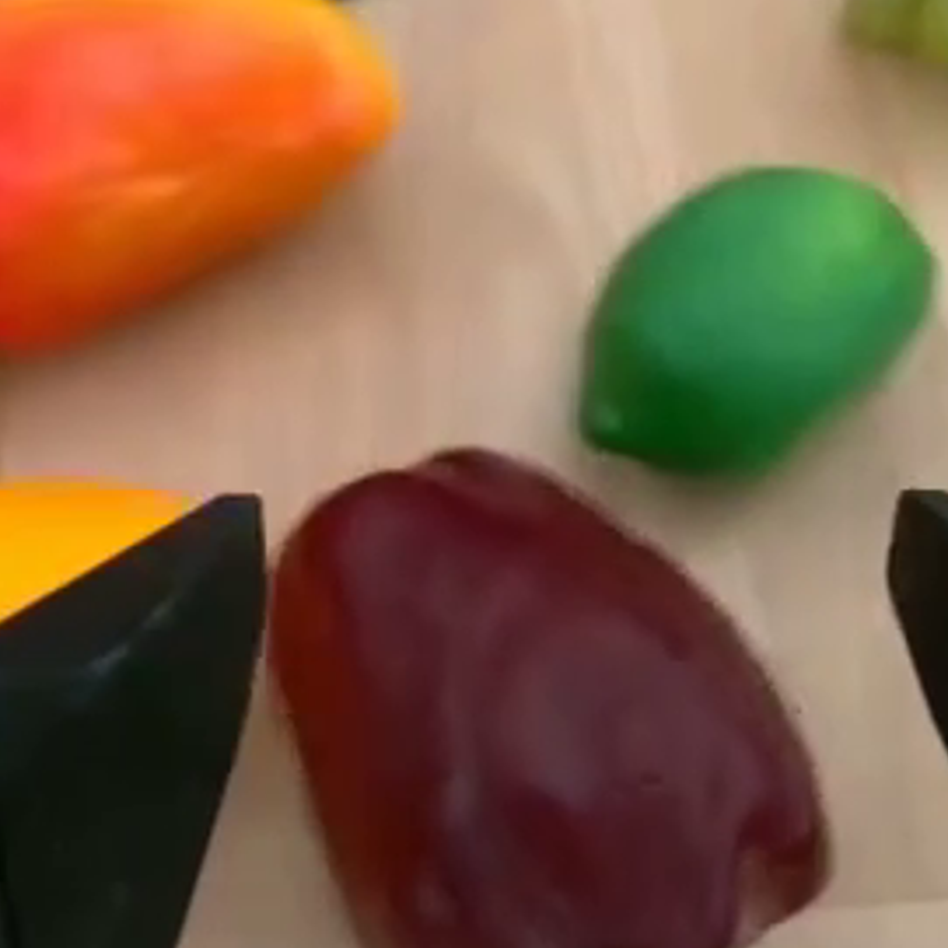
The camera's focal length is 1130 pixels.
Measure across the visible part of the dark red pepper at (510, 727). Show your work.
Actual span ≈ 6.1 cm
Endpoints: (312, 786), (751, 656)
Span in the image = sqrt((751 - 312)^2 + (786 - 656)^2) = 458 px
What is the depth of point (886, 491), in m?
0.210
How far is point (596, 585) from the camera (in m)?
0.149
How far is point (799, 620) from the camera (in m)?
0.199
